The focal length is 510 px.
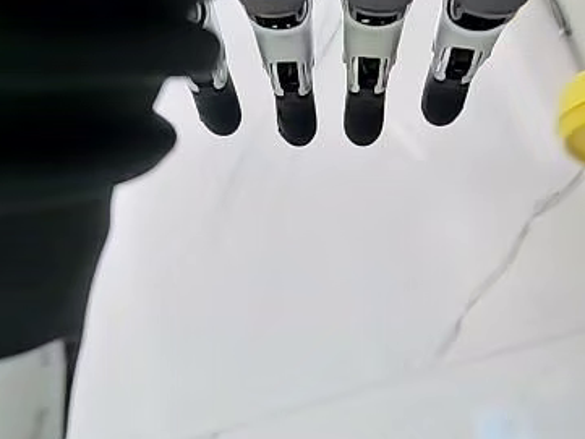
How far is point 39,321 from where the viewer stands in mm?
62

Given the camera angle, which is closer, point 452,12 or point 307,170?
point 452,12

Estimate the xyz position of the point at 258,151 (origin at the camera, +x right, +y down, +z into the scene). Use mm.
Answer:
(-57, -117, 875)

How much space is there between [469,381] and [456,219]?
21.4cm

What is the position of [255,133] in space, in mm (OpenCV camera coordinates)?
(-63, -149, 886)

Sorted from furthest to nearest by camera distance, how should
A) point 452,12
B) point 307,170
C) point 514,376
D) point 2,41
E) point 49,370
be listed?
point 307,170
point 514,376
point 452,12
point 49,370
point 2,41

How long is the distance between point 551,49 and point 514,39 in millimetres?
53

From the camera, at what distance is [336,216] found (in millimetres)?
781

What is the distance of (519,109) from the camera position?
0.679 metres

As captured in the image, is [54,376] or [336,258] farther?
[336,258]

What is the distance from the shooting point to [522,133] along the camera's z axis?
0.673 meters

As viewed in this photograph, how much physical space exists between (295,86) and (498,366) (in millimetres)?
585

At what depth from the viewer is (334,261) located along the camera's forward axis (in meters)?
0.767

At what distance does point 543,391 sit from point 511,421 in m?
0.055

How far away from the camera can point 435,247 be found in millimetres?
702

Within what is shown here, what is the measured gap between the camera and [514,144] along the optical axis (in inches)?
26.59

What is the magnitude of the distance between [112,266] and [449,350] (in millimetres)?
638

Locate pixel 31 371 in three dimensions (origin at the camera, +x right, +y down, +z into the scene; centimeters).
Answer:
(-3.1, 1.8, 6.4)

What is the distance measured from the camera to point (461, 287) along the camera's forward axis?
67.7 cm

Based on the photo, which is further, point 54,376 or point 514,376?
point 514,376

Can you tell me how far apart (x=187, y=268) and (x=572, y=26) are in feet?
2.271

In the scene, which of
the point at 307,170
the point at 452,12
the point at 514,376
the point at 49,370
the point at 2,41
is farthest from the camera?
the point at 307,170

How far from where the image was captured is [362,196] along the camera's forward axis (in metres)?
0.767
